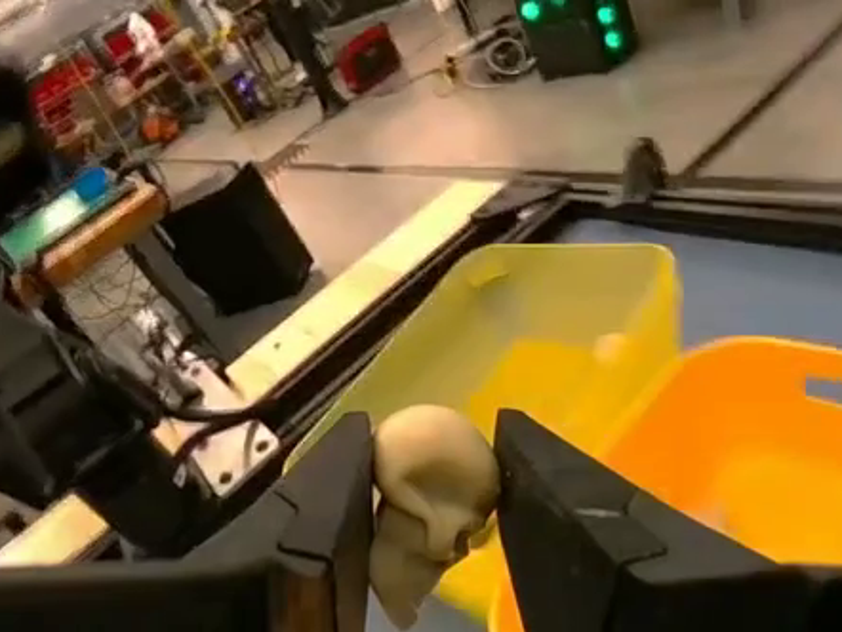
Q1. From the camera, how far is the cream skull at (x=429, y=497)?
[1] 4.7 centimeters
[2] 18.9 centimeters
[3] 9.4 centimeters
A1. 3

